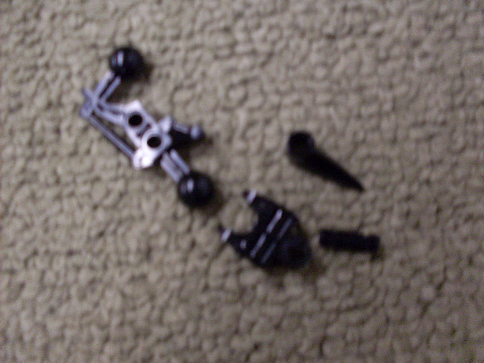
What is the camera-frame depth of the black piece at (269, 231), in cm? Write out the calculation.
Opposite edges: (243, 195), (308, 244)
Physical span parallel to the image plane ≈ 2.2 cm
Span in pixels = √((308 − 243)² + (244 − 195)²) = 81 px
Focal length ≈ 530 px
Depth = focal length × physical span / span in pixels = 530 × 2.2 / 81 = 14.4 cm
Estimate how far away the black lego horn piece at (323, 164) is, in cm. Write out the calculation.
Opposite edges: (298, 131), (360, 191)
Physical span parallel to the image plane ≈ 2.4 cm
Span in pixels = √((360 − 298)² + (191 − 131)²) = 86 px
Depth = focal length × physical span / span in pixels = 530 × 2.4 / 86 = 14.8 cm
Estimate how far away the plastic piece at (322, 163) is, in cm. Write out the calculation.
Opposite edges: (299, 131), (360, 191)
Physical span parallel to the image plane ≈ 2.4 cm
Span in pixels = √((360 − 299)² + (191 − 131)²) = 86 px
Depth = focal length × physical span / span in pixels = 530 × 2.4 / 86 = 14.8 cm
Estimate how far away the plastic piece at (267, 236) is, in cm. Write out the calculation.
Opposite edges: (219, 224), (294, 268)
Physical span parallel to the image plane ≈ 2.3 cm
Span in pixels = √((294 − 219)² + (268 − 224)²) = 87 px
Depth = focal length × physical span / span in pixels = 530 × 2.3 / 87 = 14.0 cm
